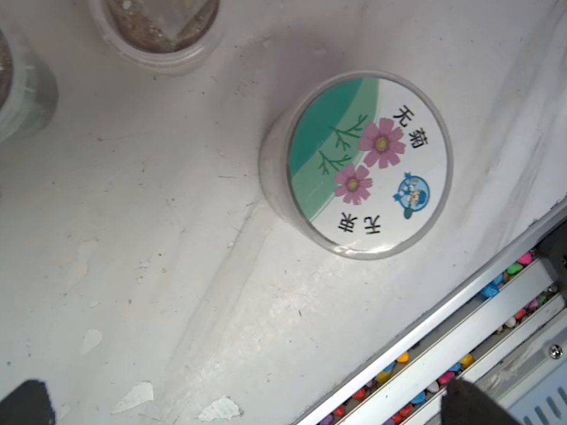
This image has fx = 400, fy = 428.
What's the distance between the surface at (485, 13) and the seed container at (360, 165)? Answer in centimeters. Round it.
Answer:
~18 centimeters
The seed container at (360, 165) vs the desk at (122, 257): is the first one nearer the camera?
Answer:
yes
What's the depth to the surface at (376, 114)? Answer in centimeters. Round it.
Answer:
~19 centimeters
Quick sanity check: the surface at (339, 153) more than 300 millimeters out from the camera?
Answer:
no
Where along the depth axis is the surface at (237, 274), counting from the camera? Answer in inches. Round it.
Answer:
~11 inches
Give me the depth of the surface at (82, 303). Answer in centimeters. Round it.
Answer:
~26 centimeters
